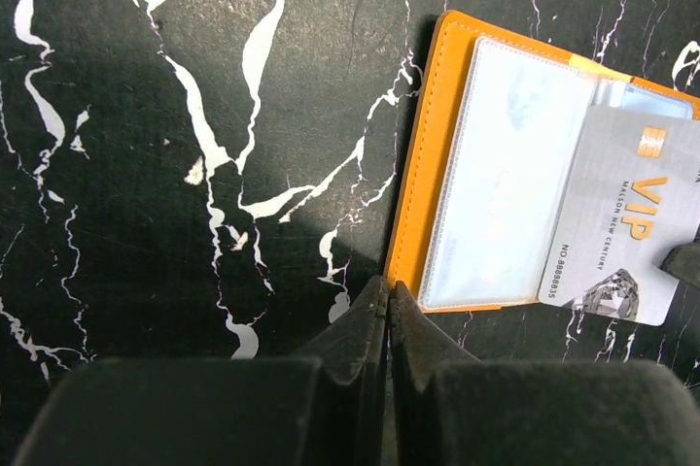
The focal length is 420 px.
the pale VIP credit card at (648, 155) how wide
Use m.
Approx. 0.055 m

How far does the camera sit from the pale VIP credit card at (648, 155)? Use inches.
Approx. 6.4 in

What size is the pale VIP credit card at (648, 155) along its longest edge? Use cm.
Approx. 8.4 cm

